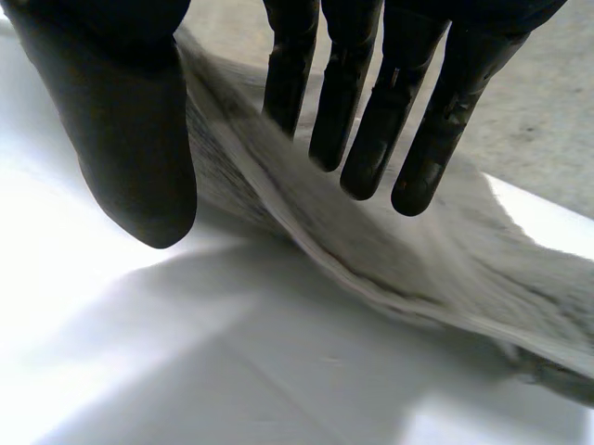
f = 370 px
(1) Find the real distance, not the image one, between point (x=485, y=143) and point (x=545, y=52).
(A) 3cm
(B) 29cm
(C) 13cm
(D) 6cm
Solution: C
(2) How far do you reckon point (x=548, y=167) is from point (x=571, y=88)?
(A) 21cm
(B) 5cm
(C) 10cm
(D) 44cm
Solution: C
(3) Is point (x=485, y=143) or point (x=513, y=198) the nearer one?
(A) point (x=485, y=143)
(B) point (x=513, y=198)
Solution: B
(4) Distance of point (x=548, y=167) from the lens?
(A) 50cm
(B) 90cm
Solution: A
